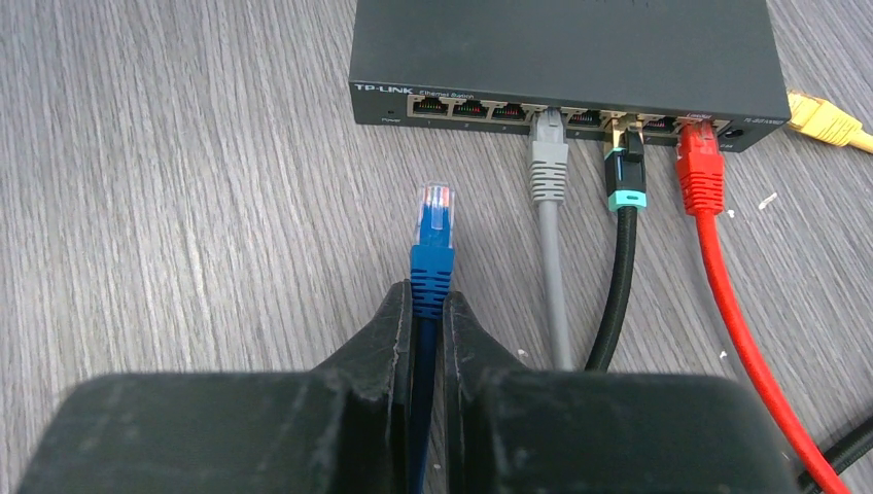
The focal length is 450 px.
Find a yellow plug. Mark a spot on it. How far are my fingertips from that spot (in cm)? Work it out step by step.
Where the fingertips would meet: at (429, 299), depth ≈ 14.9 cm
Yellow plug: at (825, 117), depth ≈ 17.7 cm
Ahead = object depth - fingertip depth = 17.7 - 14.9 = 2.8 cm
Right of the fingertips ≈ 15.8 cm
Down from the fingertips ≈ -6.9 cm
Total distance = sqrt(ahead^2 + right^2 + down^2) = sqrt(2.8^2 + 15.8^2 + (-6.9)^2) = 17.5 cm
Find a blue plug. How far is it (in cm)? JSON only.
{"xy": [432, 220], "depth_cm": 13.9}
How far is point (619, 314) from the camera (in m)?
0.150
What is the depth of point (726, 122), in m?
0.160
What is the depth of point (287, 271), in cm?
15.2
